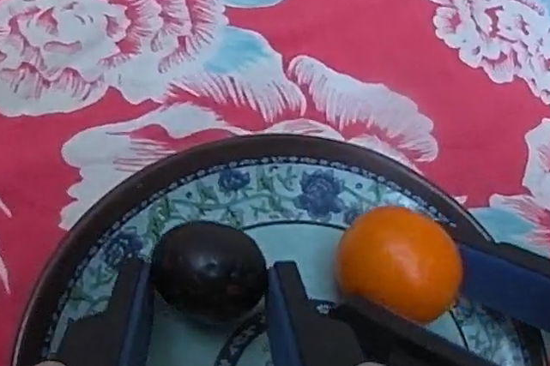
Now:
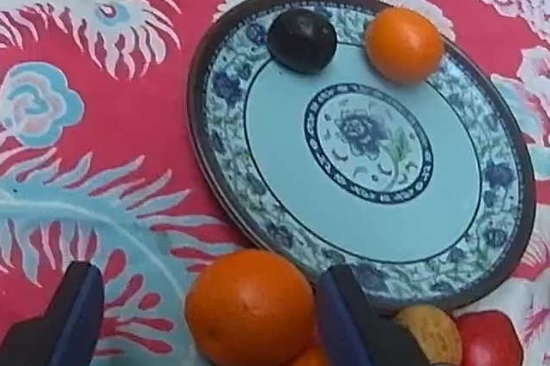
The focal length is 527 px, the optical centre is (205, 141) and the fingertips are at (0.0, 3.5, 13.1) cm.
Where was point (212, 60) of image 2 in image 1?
[54, 318]
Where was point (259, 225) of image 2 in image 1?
out of view
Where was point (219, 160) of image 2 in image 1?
out of view
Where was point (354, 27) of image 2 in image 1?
[288, 192]
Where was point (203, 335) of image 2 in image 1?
out of view
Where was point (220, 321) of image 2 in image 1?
out of view
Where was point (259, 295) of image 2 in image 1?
out of view
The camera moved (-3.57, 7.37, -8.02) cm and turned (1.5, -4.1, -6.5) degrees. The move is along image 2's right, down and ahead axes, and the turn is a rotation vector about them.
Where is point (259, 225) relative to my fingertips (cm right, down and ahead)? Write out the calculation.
Match in image 1: out of view, so can't triangulate
Depth by eye ≈ 15.8 cm
Right of the camera = (x - centre x) · depth / focal length = (259 - 205) · 15.8 / 527 = 1.6 cm
Down from the camera = (y - centre y) · depth / focal length = (225 - 141) · 15.8 / 527 = 2.5 cm
From the fingertips = (right, down, depth) - fingertips = (1.6, 2.5, 15.8) - (0.0, 3.5, 13.1) = (1.6, -1.0, 2.7) cm
Between the fingers? no
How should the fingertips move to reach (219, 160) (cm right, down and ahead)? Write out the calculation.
Match in image 1: out of view, so can't triangulate
Depth by eye ≈ 17.0 cm
Right of the camera = (x - centre x) · depth / focal length = (219 - 205) · 17.0 / 527 = 0.5 cm
Down from the camera = (y - centre y) · depth / focal length = (160 - 141) · 17.0 / 527 = 0.6 cm
From the fingertips = (right, down, depth) - fingertips = (0.5, 0.6, 17.0) - (0.0, 3.5, 13.1) = (0.5, -2.9, 3.9) cm
Between the fingers? no
